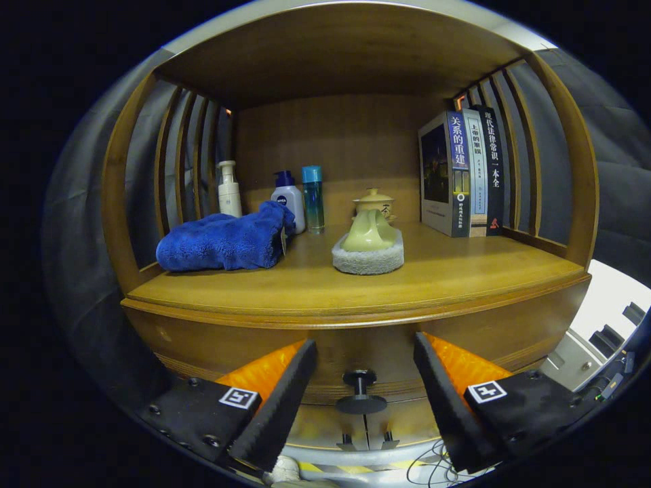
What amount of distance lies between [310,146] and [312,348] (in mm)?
467

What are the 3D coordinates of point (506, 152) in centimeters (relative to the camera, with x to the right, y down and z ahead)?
(28.2, -17.9, 24.0)

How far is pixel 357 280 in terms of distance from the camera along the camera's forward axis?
0.196 metres

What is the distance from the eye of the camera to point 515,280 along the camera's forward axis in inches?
5.68

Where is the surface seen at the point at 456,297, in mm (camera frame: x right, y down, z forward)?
(97, 46, 141)

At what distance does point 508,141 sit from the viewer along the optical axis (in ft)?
0.746

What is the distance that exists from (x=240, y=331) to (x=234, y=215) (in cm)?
32.7

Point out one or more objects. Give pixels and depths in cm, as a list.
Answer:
- counter [464,271]: 18.2 cm

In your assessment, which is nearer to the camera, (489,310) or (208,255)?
(489,310)

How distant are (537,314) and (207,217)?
45.4cm

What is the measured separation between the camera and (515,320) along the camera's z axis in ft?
0.418

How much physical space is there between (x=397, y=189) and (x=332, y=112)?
26.3cm

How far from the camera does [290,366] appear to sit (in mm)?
104

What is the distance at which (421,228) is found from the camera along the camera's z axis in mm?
400

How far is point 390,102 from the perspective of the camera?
40.7 centimetres

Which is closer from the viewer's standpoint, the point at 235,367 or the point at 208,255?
the point at 235,367

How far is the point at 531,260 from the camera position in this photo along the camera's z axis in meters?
0.174
